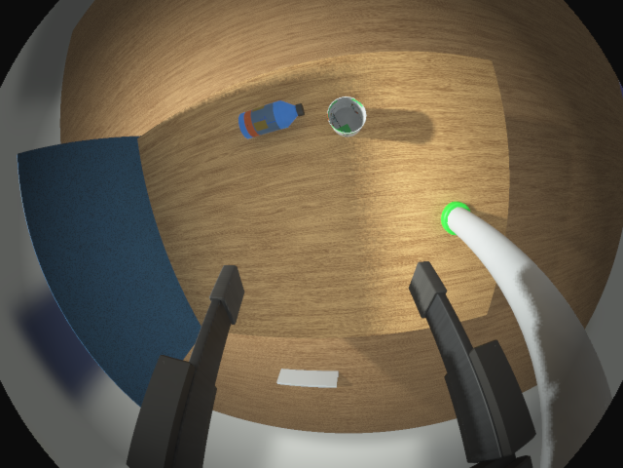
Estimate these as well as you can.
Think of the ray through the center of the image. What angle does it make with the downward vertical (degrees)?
23 degrees.

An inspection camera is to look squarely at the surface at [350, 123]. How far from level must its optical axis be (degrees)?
90 degrees.

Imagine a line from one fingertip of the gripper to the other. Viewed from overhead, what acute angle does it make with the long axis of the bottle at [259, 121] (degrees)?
11 degrees.

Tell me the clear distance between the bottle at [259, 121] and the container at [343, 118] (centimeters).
6.1 cm.

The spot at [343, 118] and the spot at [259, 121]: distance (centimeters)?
19.3 cm.

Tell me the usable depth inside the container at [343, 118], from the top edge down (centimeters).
9.0 cm.

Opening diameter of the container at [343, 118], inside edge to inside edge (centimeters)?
7.3 cm.

